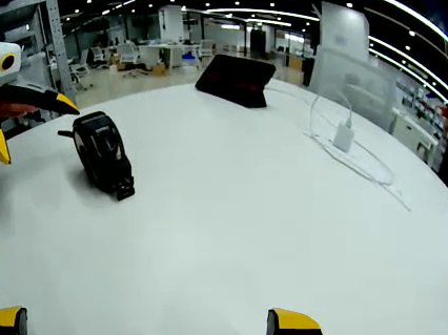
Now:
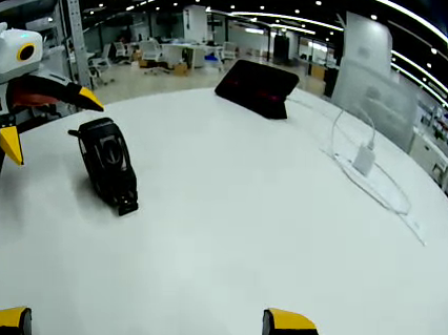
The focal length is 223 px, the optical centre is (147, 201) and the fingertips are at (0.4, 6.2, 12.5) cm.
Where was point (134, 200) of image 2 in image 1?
[130, 185]
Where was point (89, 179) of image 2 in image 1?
[85, 171]
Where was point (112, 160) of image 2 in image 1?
[108, 148]
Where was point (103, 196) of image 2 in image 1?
[100, 185]
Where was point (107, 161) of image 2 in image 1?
[104, 149]
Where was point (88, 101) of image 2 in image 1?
[67, 107]
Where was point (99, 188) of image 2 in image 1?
[96, 177]
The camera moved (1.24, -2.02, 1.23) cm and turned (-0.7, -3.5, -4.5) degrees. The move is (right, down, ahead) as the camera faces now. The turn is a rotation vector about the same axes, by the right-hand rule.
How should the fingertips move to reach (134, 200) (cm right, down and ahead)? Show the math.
In image 1: (130, 185)
Lens distortion: small
Corrected for the turn = (130, 185) rotated by (0.7, 3.5, 4.5) degrees = (145, 182)
Disparity in y = 182 - 200 = -18 px
Pixels from centre = 182 - 201 = -19 px
Depth = (focal length × move down - pixels from centre × move ahead) / disparity = (223 × (-2.02) - (-19) × 1.23) / (-18) = (-450.46 - (-23.37)) / (-18) = -427.09 / (-18) = 23.7 cm
Right of the camera = (x - centre x) × depth / focal length = (134 - 147) × 23.7 / 223 = -1.4 cm
Down from the camera = (y - centre y) × depth / focal length = (200 - 201) × 23.7 / 223 = -0.1 cm
From the fingertips = (right, down, depth) - fingertips = (-1.4, -0.1, 23.7) - (0.4, 6.2, 12.5) = (-1.8, -6.3, 11.2) cm
Between the fingers? no
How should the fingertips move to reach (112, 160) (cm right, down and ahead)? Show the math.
In image 1: (108, 148)
Lens distortion: small
Corrected for the turn = (108, 148) rotated by (0.7, 3.5, 4.5) degrees = (126, 143)
Disparity in y = 143 - 160 = -17 px
Pixels from centre = 143 - 201 = -58 px
Depth = (focal length × move down - pixels from centre × move ahead) / disparity = (223 × (-2.02) - (-58) × 1.23) / (-17) = (-450.46 - (-71.34)) / (-17) = -379.12 / (-17) = 22.3 cm
Right of the camera = (x - centre x) × depth / focal length = (112 - 147) × 22.3 / 223 = -3.5 cm
Down from the camera = (y - centre y) × depth / focal length = (160 - 201) × 22.3 / 223 = -4.1 cm
From the fingertips = (right, down, depth) - fingertips = (-3.5, -4.1, 22.3) - (0.4, 6.2, 12.5) = (-3.9, -10.3, 9.8) cm
Between the fingers? no
